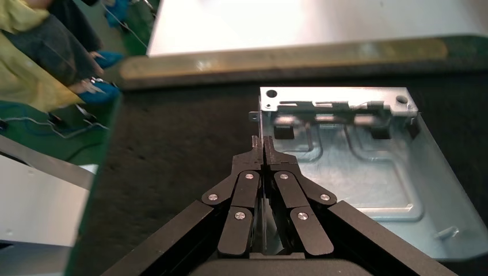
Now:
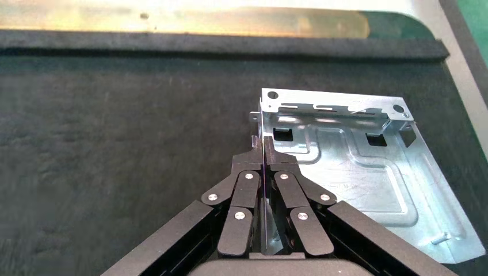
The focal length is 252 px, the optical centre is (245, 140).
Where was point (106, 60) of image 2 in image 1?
[242, 87]
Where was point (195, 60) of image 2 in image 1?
[304, 83]
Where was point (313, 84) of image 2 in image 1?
hidden
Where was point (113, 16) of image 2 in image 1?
[242, 57]
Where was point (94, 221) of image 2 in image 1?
hidden
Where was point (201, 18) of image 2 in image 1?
[303, 53]
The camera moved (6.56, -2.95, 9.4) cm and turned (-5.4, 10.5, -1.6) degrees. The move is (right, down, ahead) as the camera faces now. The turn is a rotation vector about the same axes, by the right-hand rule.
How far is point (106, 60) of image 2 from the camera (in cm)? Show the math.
Match in image 1: (242, 87)
Lens distortion: small
With the camera's turn undone = (242, 87) rotated by (5.4, -10.5, 1.6) degrees = (196, 60)
Disparity in x = 196 − 106 = 90 px
Pixels from centre = 196 − 245 = -49 px
Depth = (focal length × move right − pixels from centre × move ahead) ÷ disparity = (252 × 6.56 − (-49) × 9.4) ÷ 90 = (1653.12 − (-460.6)) ÷ 90 = 2113.72 ÷ 90 = 23.5 cm
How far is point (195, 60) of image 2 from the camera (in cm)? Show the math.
Match in image 1: (304, 83)
Lens distortion: small
With the camera's turn undone = (304, 83) rotated by (5.4, -10.5, 1.6) degrees = (260, 60)
Disparity in x = 260 − 195 = 65 px
Pixels from centre = 260 − 245 = 15 px
Depth = (focal length × move right − pixels from centre × move ahead) ÷ disparity = (252 × 6.56 − 15 × 9.4) ÷ 65 = (1653.12 − 141) ÷ 65 = 1512.12 ÷ 65 = 23.3 cm
